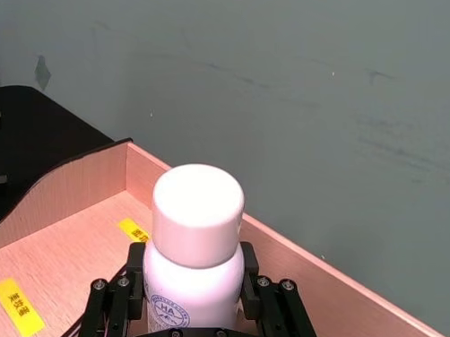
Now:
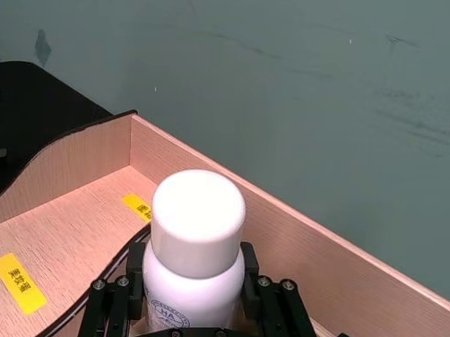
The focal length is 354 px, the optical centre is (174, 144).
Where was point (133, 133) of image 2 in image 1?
[128, 161]
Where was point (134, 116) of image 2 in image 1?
[129, 143]
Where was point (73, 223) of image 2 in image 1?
[71, 248]
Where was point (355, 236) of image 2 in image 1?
[344, 258]
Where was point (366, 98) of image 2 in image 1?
[349, 126]
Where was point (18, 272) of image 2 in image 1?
[17, 296]
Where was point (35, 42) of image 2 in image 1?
[35, 68]
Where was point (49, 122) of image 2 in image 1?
[48, 146]
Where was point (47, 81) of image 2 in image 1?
[46, 105]
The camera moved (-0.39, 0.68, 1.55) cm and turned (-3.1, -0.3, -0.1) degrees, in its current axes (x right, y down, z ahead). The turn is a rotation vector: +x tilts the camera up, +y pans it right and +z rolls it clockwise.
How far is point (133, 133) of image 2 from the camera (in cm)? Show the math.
In image 1: (128, 161)
Lens distortion: small
Corrected for the turn = (128, 161) rotated by (3.1, 0.3, 0.1) degrees = (130, 142)
Disparity in y = 142 - 133 = 9 px, too small to triangulate
Estimated depth ~ 31.6 cm
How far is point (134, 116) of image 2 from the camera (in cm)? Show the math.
In image 1: (129, 143)
Lens distortion: small
Corrected for the turn = (129, 143) rotated by (3.1, 0.3, 0.1) degrees = (131, 124)
Disparity in y = 124 - 116 = 8 px, too small to triangulate
Estimated depth ~ 31.1 cm
